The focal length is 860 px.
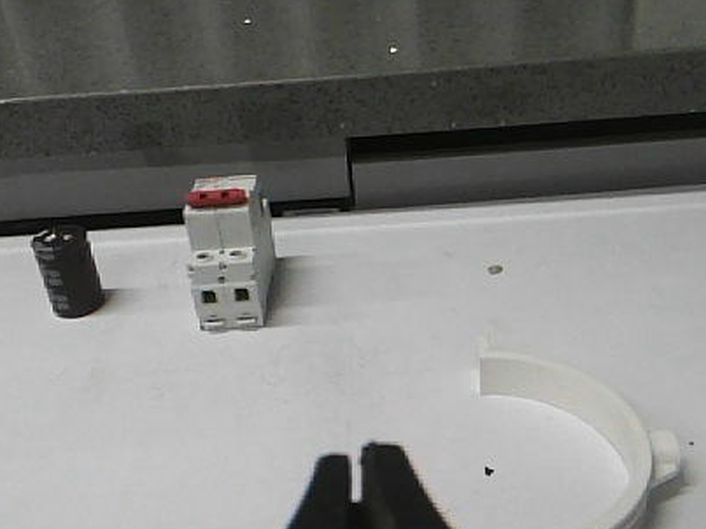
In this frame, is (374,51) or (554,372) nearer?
(554,372)

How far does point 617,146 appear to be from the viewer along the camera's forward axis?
564mm

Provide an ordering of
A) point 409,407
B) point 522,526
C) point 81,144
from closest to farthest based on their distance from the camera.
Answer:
point 522,526
point 409,407
point 81,144

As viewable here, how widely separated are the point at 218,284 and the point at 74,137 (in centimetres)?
16.6

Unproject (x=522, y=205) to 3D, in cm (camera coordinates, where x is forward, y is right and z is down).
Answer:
(57.0, 11.2, -3.9)

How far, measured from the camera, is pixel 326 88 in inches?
20.76

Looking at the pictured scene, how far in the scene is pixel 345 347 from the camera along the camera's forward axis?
0.446m

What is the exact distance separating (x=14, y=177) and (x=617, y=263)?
15.44 inches

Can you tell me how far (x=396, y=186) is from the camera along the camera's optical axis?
583mm

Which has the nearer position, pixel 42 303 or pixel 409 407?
pixel 409 407

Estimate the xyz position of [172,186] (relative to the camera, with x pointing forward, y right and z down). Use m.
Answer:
(0.580, -0.121, -0.052)

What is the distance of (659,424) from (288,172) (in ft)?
0.986

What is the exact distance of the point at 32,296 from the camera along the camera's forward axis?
522 millimetres

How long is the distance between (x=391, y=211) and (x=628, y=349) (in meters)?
0.210

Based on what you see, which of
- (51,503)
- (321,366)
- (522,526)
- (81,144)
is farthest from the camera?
(81,144)

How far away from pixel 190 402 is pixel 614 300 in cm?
22.9

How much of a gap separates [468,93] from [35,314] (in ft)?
0.945

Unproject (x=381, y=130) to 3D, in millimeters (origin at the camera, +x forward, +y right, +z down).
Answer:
(538, 17, -83)

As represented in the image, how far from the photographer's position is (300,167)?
1.896 feet

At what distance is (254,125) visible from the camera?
0.540 meters

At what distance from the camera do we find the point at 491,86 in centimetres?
52.4

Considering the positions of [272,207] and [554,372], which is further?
[272,207]

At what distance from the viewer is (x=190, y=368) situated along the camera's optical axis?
1.451 ft
